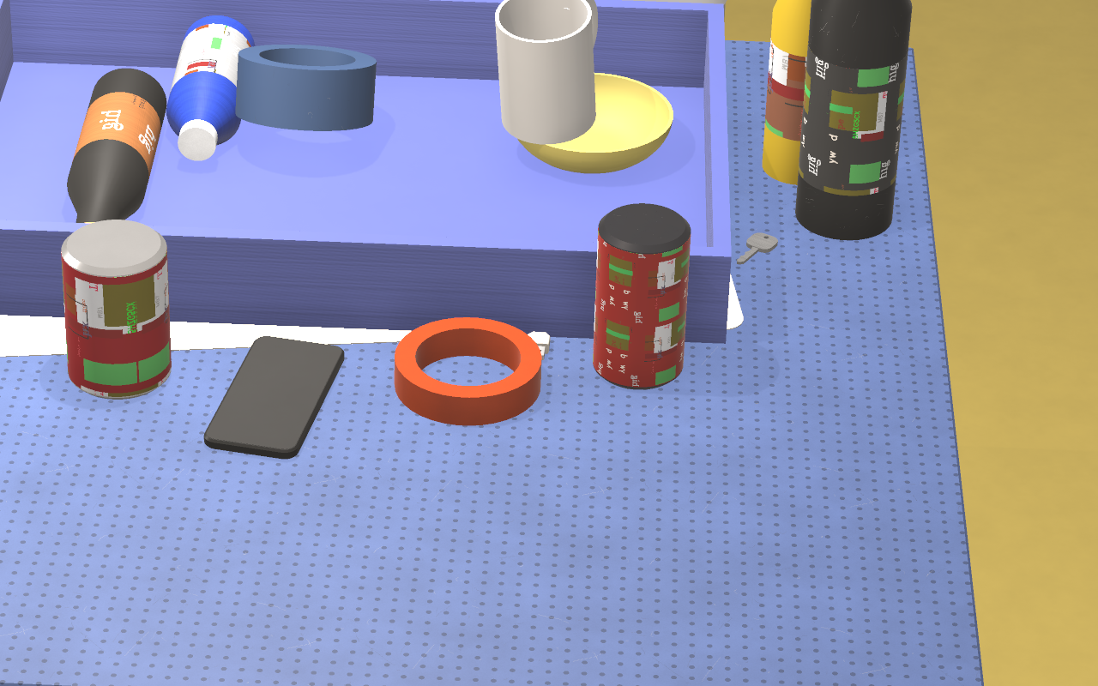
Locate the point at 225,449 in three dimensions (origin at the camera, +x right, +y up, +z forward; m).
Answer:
(-0.226, -0.074, 2.424)

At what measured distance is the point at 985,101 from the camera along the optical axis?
479.0 centimetres

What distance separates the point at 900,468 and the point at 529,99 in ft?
1.518

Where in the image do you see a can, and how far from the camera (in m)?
(641, 296), 2.459 m

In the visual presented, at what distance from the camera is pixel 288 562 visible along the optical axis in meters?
2.320

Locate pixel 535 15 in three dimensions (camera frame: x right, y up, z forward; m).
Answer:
(-0.010, 0.258, 2.727)

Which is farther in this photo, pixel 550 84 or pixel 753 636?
pixel 550 84

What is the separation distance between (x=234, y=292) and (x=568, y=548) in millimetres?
365

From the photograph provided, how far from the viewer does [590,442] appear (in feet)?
8.035

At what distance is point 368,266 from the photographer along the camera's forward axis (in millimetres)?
2534

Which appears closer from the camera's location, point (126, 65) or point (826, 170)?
point (826, 170)

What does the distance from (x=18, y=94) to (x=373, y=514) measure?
0.654m

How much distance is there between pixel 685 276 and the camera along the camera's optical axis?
247.4cm

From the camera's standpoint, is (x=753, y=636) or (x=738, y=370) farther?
(x=738, y=370)

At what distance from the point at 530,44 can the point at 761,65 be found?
33.0 cm

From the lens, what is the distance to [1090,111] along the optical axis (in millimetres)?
4773

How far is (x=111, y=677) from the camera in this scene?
2.211 m

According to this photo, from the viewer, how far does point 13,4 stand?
286.2cm
